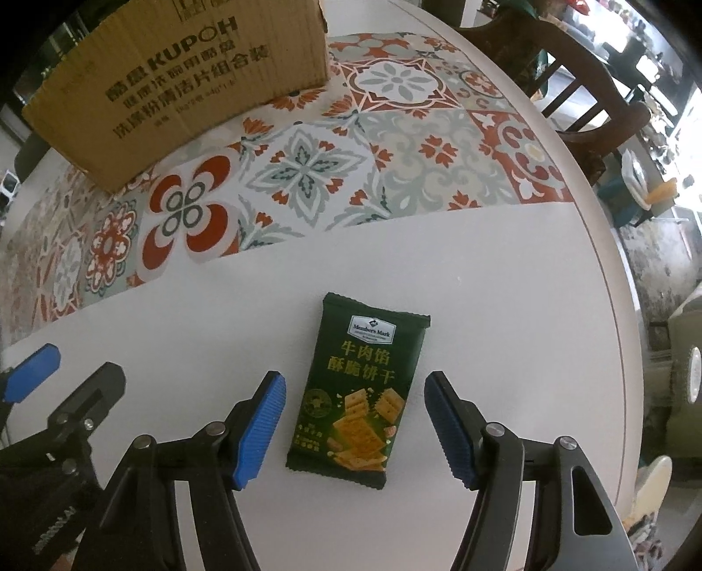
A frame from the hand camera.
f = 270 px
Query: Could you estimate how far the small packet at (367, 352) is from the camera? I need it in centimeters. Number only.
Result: 11.8
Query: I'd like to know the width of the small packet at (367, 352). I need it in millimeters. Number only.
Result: 45
